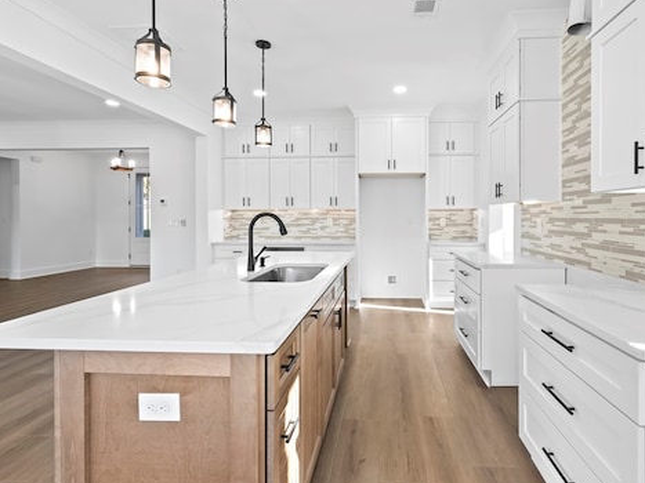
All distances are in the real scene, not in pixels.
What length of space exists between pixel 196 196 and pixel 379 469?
4.87m

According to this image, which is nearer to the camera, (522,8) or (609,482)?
(609,482)

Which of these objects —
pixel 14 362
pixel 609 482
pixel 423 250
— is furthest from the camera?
pixel 423 250

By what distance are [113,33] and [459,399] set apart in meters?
3.97

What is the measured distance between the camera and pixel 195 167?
6287 millimetres

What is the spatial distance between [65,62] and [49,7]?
16.2 inches

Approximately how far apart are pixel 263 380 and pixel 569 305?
1.18 metres

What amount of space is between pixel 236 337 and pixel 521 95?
110 inches

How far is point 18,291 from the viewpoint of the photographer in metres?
7.20

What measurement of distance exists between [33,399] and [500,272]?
335 centimetres

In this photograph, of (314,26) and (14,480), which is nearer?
(14,480)

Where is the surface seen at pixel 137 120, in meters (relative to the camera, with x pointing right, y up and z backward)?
(-2.76, 1.84, -6.34)

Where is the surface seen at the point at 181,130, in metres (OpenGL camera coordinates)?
(-2.08, 1.68, -6.22)

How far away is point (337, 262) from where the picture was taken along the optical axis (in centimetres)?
297

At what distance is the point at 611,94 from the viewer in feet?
5.17

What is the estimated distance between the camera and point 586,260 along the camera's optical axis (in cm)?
245

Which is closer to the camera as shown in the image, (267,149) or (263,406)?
(263,406)

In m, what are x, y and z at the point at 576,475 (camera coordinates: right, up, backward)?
(0.91, -0.84, -1.39)

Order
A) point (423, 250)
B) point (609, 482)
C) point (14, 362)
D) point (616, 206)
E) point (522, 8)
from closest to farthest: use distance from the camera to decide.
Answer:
point (609, 482) → point (616, 206) → point (522, 8) → point (14, 362) → point (423, 250)

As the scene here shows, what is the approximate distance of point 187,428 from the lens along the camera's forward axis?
1.29 metres

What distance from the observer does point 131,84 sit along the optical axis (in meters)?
4.24

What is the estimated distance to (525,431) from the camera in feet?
6.43

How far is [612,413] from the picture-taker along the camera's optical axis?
1.14 meters
